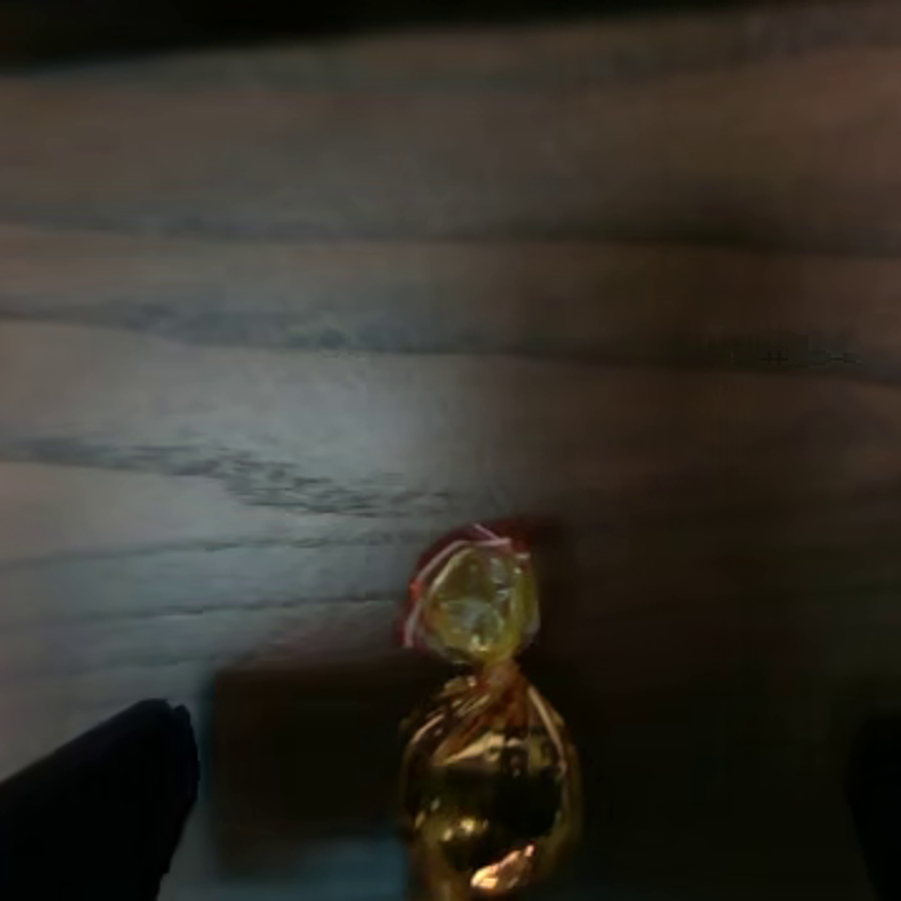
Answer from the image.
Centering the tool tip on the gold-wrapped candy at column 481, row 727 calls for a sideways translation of 0.006 metres left.
